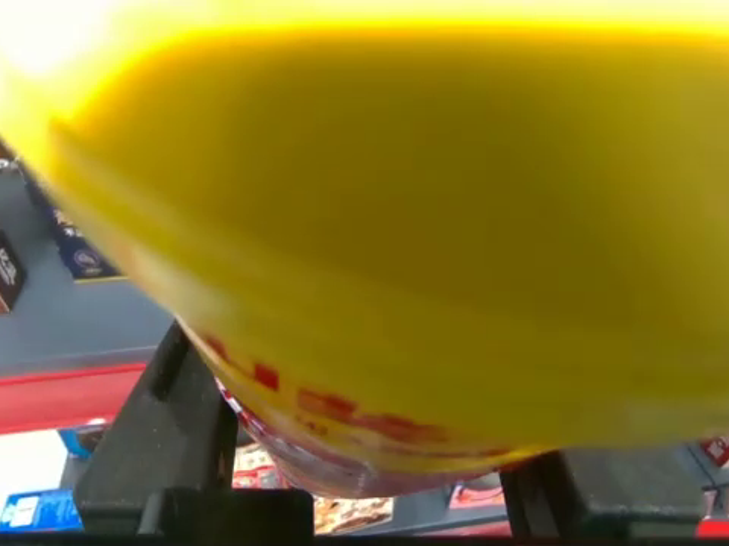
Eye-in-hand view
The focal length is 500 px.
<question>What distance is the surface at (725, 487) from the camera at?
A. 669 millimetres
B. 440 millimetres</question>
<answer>A.</answer>
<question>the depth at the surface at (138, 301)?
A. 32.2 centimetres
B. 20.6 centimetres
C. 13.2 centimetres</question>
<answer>A.</answer>
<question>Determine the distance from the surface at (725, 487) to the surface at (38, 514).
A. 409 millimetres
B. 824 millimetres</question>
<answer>B.</answer>
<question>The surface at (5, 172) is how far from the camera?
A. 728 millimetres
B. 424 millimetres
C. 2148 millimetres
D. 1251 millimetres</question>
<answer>B.</answer>
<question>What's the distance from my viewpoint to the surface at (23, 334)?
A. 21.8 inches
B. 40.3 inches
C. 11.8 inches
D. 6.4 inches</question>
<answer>C.</answer>
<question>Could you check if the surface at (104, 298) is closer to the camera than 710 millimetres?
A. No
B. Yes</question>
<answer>B.</answer>
